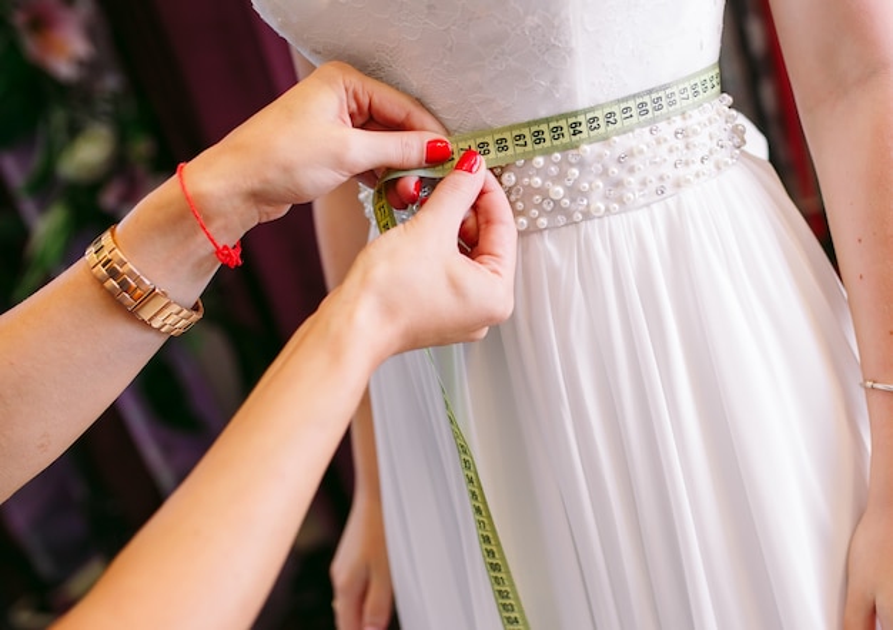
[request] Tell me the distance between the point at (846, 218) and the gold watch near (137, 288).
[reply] approximately 33.3 centimeters
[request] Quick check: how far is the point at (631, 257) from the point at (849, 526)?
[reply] approximately 15.6 centimeters
